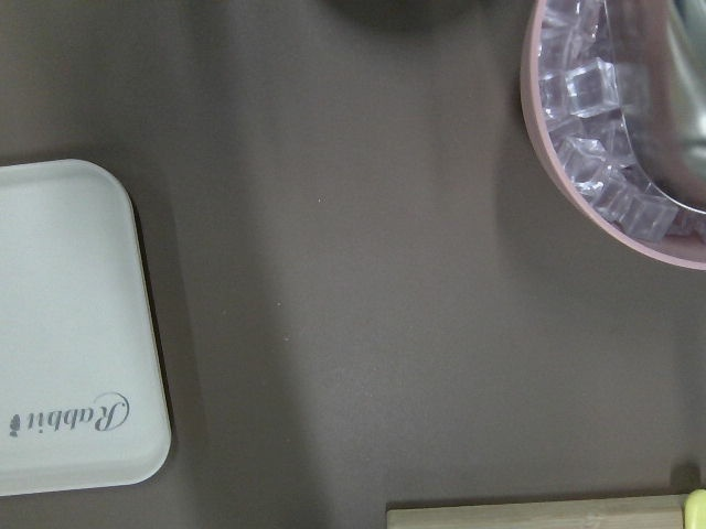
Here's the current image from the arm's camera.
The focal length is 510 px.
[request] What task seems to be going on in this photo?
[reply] It seems to involve scooping or handling clear ice-like cubes in a pink container, though the exact task isn't clear.
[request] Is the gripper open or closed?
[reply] Can't tell; no gripper fingers are clearly visible
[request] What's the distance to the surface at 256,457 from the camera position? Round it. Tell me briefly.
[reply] The surface at 256,457 sits about 37 centimeters away.
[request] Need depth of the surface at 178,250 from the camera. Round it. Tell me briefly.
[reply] It's about 34 centimeters away.
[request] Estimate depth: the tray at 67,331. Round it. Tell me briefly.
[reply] Estimated at 35 centimeters.
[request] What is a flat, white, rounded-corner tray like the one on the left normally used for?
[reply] Holding or serving food or small items
